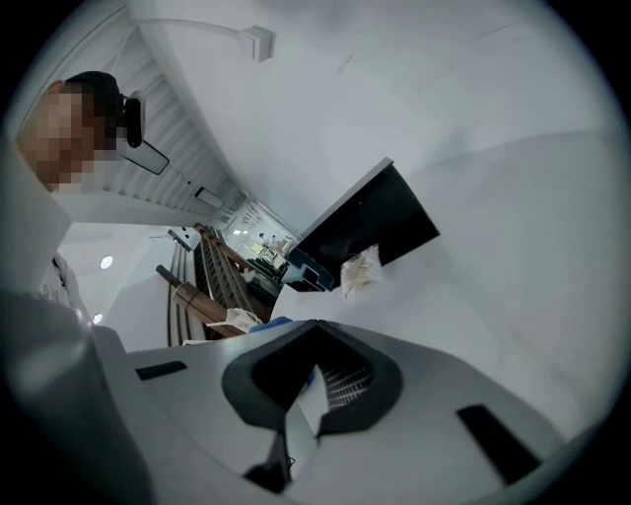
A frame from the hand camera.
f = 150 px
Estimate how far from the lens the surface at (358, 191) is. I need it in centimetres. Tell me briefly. I'd say 17.4 cm.
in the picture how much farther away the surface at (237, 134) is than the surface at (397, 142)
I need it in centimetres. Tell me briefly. About 51.3 cm.
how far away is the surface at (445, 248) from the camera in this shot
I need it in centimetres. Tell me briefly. The surface at (445, 248) sits about 15.6 cm away.
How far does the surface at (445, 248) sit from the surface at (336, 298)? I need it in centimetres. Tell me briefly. About 20.1 cm, straight-line.
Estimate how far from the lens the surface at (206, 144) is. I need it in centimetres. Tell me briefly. It's roughly 157.6 cm from the lens.
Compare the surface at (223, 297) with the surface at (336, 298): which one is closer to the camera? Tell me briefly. That would be the surface at (336, 298).
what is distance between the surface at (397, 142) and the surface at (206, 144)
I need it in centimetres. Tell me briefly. 247.3 cm
